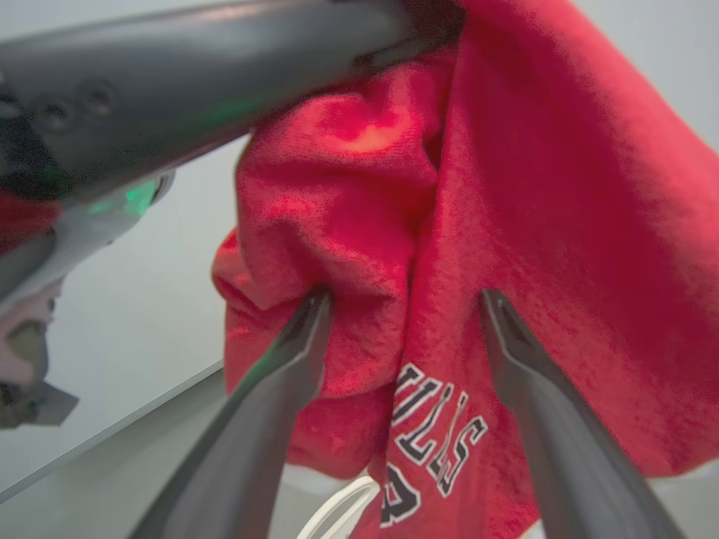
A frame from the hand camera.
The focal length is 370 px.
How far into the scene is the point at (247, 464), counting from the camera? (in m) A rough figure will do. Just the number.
0.06
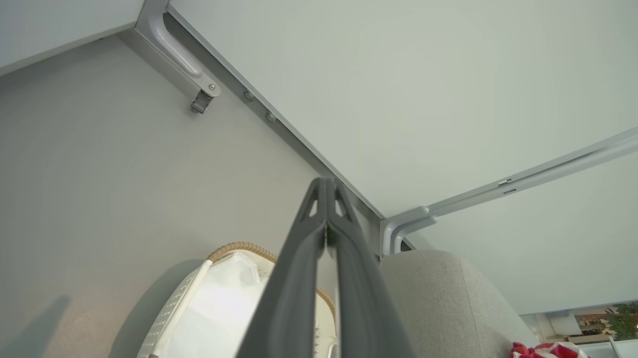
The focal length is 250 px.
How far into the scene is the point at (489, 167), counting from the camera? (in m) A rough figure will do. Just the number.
0.70
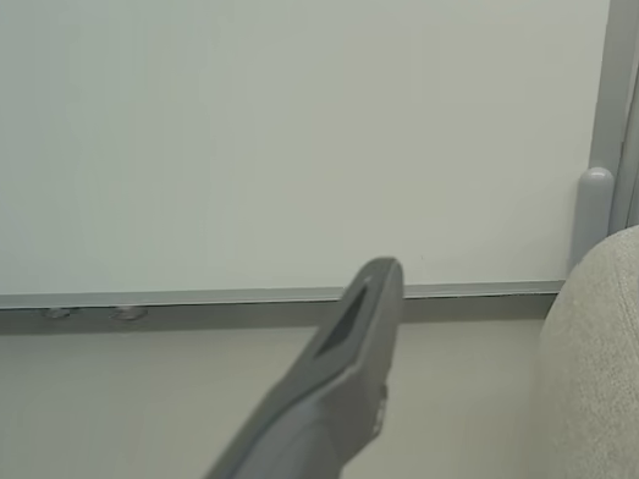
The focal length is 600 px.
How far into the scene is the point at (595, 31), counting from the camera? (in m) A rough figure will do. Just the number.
0.51
